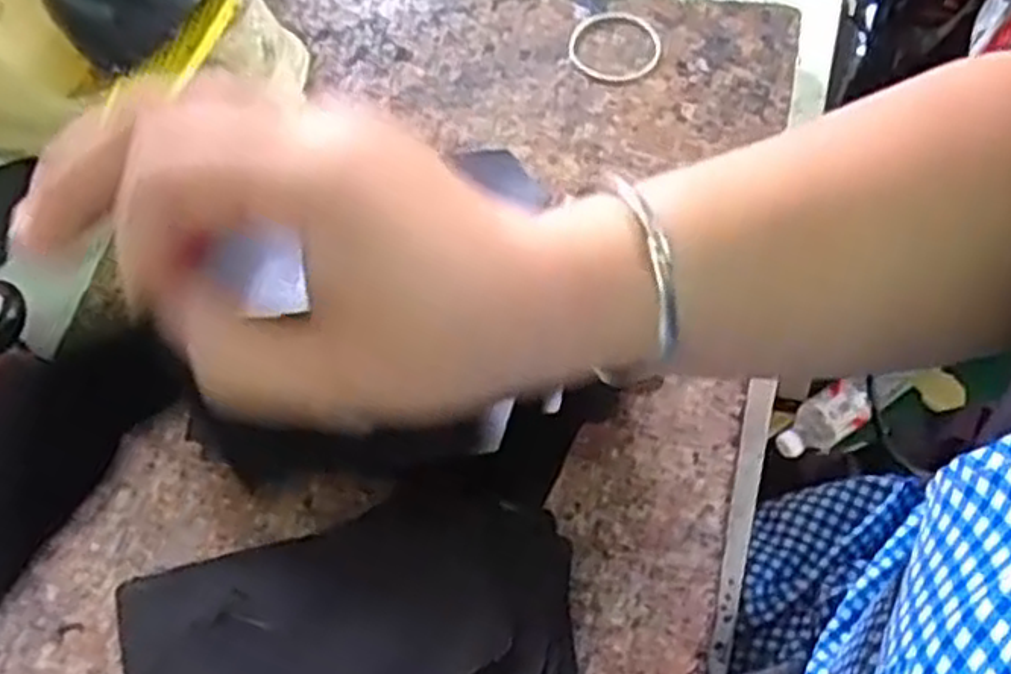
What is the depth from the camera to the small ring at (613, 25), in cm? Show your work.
Opposite edges: (567, 48), (663, 48)
Real size parallel to the image plane ≈ 4.9 cm
Size in the image = 663 - 567 = 96 px
Focal length ≈ 1000 px
Depth = focal length * real size / size in the image = 1000 * 4.9 / 96 = 51.0 cm
